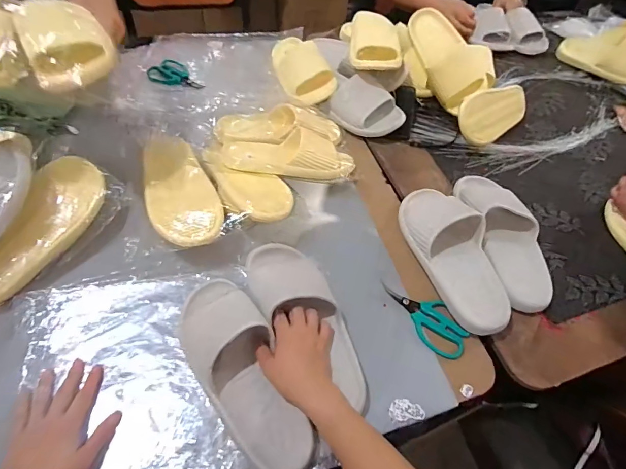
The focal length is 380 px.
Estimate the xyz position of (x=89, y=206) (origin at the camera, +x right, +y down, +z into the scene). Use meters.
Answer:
(-0.349, -0.044, 0.606)

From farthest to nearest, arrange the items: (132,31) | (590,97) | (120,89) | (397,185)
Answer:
(132,31) > (590,97) > (120,89) > (397,185)

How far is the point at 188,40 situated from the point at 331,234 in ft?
2.410

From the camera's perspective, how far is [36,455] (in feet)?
1.391

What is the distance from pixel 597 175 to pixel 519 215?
0.314 meters

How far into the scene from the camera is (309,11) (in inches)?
96.60

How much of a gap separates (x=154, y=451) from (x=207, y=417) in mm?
70

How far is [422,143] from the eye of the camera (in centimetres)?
82.0

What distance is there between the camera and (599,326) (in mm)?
585

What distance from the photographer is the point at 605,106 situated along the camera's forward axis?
957mm

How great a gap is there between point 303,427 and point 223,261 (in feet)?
0.905

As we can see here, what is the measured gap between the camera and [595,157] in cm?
83.9

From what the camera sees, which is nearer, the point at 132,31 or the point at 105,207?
the point at 105,207

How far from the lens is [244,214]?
574mm

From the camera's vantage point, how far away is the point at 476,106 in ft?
2.504

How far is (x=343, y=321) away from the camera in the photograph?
1.804 feet

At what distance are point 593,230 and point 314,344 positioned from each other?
57.7cm

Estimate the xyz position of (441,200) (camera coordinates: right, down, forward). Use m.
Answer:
(0.220, -0.057, 0.648)

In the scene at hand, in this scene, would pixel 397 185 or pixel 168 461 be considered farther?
pixel 397 185

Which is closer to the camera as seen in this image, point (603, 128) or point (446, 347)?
point (446, 347)

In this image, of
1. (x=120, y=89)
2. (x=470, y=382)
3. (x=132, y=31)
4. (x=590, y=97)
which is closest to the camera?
(x=470, y=382)

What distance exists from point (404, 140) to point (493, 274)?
35.8cm

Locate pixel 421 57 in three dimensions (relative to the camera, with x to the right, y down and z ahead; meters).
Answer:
(0.253, -0.413, 0.895)
